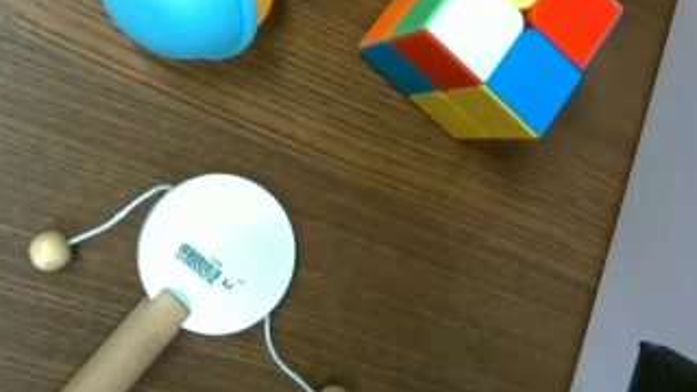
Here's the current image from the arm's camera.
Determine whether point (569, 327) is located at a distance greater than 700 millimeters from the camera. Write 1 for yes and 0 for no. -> 0
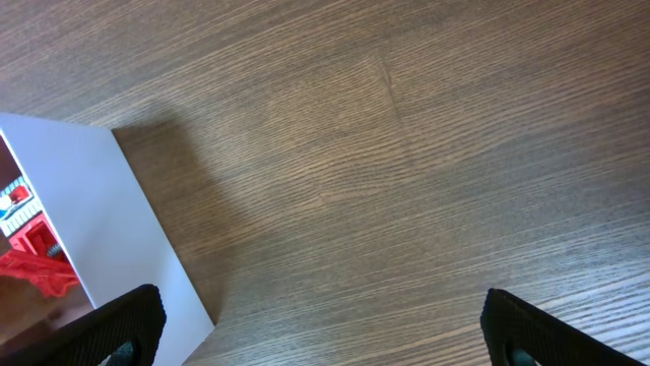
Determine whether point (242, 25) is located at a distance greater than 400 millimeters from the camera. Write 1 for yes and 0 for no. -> 0
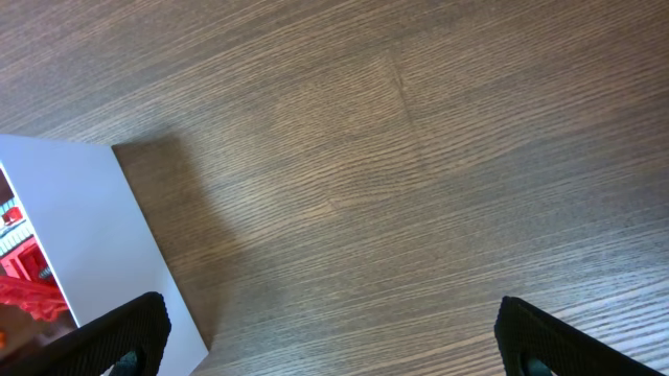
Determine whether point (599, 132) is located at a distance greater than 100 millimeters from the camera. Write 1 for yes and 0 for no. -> 1
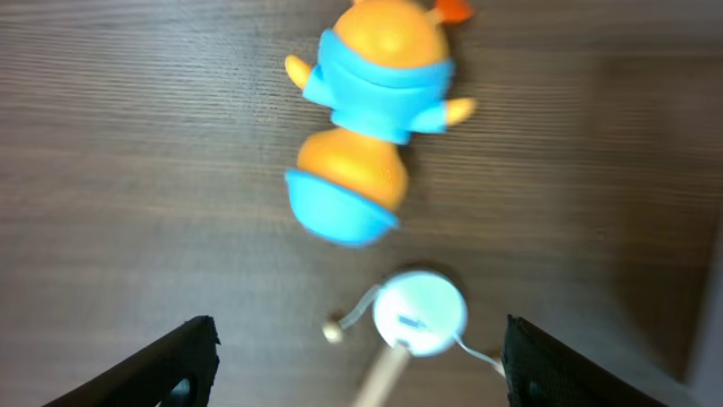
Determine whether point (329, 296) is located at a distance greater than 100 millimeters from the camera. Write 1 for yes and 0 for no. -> 1
